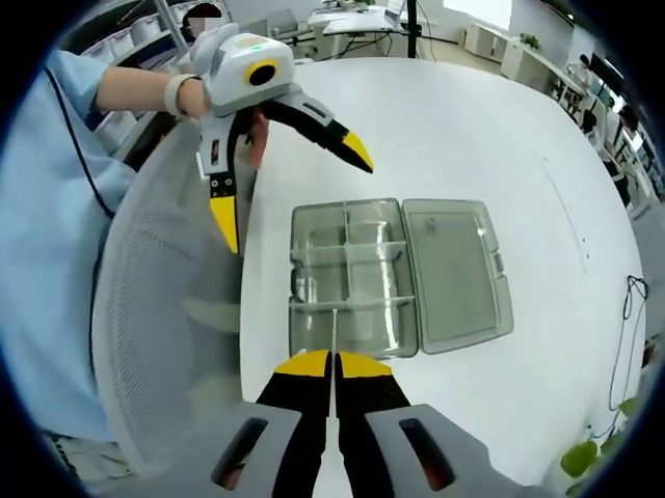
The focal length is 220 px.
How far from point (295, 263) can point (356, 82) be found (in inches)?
18.86

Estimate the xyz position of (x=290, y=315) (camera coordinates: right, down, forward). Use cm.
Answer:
(-3.9, 5.6, 19.2)

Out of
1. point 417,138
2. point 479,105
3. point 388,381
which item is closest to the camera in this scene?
point 388,381

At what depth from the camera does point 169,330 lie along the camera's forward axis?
204 mm

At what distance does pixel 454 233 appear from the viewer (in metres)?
0.221

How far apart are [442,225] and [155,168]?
13.88 inches

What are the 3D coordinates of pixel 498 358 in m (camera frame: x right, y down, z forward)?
(0.196, 0.124, 0.184)

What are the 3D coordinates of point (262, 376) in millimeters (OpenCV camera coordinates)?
(-81, 141, 216)

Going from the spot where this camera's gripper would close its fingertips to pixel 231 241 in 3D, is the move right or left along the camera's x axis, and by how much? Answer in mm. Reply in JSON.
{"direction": "left", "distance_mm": 84}

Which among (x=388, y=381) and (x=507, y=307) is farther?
(x=507, y=307)

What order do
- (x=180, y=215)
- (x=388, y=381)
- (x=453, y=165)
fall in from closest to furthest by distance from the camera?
(x=388, y=381) < (x=180, y=215) < (x=453, y=165)

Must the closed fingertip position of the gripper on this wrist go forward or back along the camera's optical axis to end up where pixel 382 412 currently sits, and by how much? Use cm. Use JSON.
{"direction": "back", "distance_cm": 7.1}

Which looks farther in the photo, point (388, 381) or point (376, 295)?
point (376, 295)

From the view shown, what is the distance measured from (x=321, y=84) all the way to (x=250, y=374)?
60.0 centimetres

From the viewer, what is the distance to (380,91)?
0.384m

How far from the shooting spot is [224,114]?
0.147m

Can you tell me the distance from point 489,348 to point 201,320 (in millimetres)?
369

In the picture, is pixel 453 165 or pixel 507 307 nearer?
pixel 507 307

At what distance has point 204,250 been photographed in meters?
0.274

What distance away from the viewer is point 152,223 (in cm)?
20.0

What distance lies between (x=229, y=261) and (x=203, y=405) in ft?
0.682

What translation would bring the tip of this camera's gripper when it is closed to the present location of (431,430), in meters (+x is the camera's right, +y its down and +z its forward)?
(0.025, -0.010, -0.082)

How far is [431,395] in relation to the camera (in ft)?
0.607

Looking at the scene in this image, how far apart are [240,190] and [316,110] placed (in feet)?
0.590

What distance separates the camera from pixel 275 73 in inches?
4.98

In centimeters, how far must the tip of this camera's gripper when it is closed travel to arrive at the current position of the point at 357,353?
9.9

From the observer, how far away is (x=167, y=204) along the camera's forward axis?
219 mm
